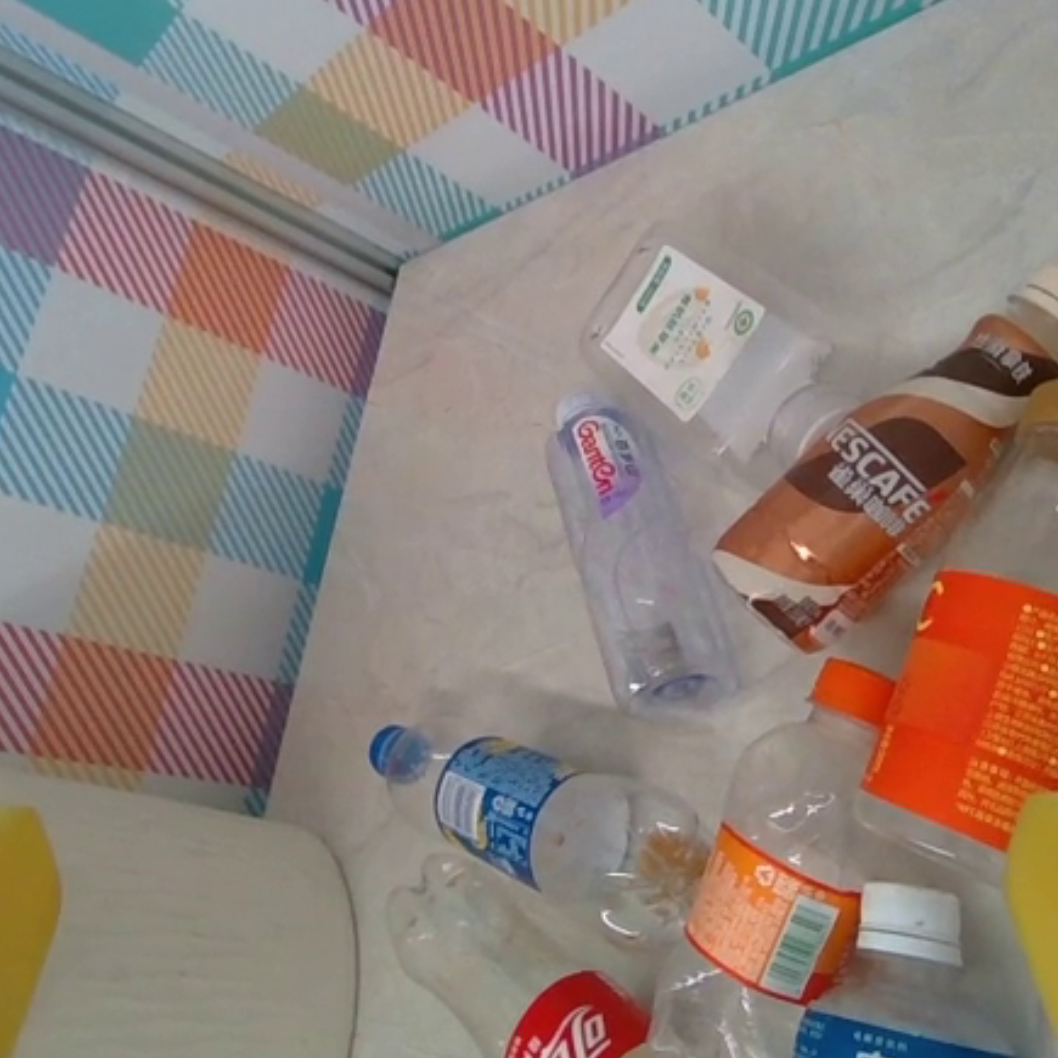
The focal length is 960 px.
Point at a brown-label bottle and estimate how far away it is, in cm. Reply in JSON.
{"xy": [881, 487], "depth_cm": 33.5}
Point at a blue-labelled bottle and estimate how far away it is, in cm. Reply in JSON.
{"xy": [650, 589], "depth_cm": 41.5}
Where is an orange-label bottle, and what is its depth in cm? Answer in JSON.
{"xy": [1005, 687], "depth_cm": 27.7}
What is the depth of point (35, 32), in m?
0.66
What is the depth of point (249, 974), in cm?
52.4
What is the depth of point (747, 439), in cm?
40.1
